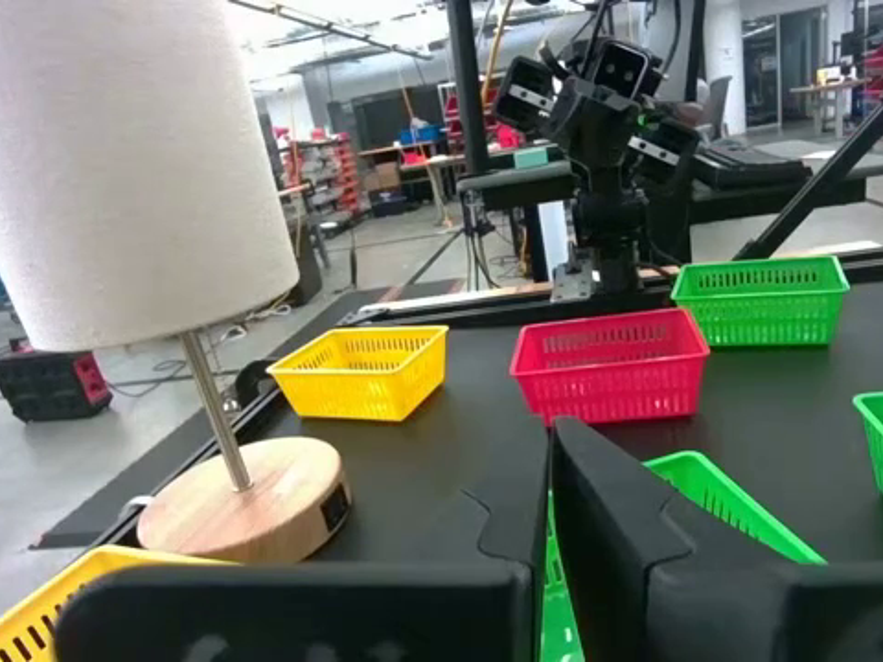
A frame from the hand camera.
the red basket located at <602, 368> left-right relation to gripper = right
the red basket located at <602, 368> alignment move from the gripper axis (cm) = right 7.6 and down 13.5
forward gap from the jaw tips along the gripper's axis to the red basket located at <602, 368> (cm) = 35.2
